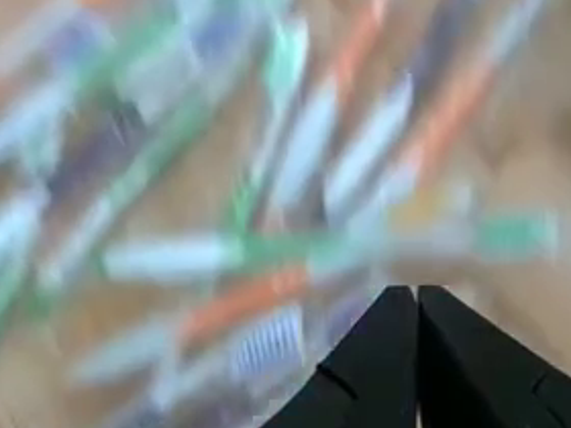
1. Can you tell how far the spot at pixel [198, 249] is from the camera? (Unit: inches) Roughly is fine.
11in
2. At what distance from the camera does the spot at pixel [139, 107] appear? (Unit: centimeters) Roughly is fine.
30cm
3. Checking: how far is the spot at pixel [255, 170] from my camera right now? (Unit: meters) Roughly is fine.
0.28m
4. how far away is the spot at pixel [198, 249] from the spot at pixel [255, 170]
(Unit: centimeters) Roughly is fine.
4cm
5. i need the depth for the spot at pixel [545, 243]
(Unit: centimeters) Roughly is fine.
24cm
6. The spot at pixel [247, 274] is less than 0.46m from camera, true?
Yes
